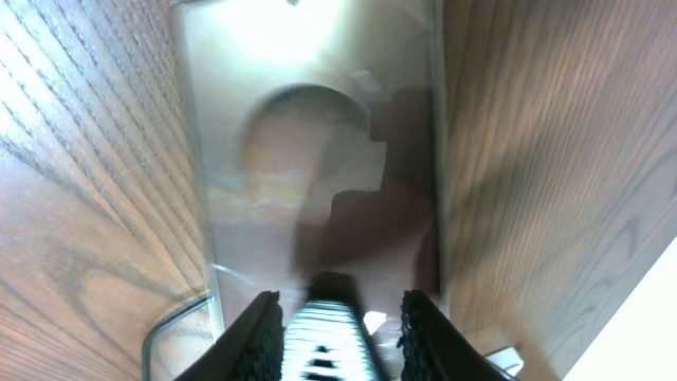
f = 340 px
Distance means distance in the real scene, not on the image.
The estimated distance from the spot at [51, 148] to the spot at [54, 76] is 36 mm.
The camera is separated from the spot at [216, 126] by 169 mm.
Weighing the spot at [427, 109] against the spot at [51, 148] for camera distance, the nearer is the spot at [51, 148].
